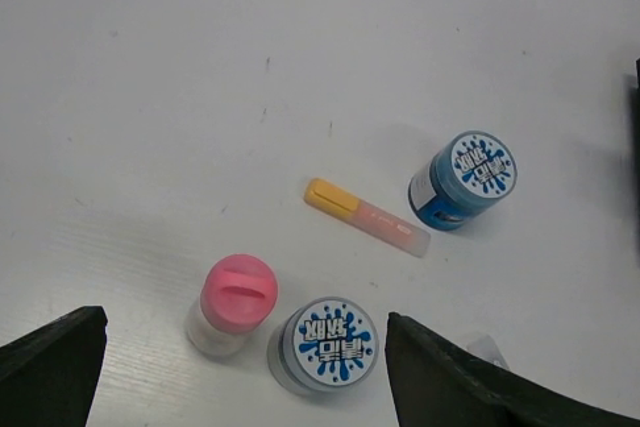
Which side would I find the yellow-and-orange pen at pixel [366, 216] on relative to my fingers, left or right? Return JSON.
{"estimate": "right"}

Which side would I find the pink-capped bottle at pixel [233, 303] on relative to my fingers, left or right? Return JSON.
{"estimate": "left"}

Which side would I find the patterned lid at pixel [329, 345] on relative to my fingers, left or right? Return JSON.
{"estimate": "right"}

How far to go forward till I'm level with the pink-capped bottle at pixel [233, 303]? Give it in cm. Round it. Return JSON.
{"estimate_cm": 8}

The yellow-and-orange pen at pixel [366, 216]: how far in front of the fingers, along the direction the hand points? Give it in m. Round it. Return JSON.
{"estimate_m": 0.24}

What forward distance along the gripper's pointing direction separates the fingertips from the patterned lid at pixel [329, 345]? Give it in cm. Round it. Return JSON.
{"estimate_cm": 10}

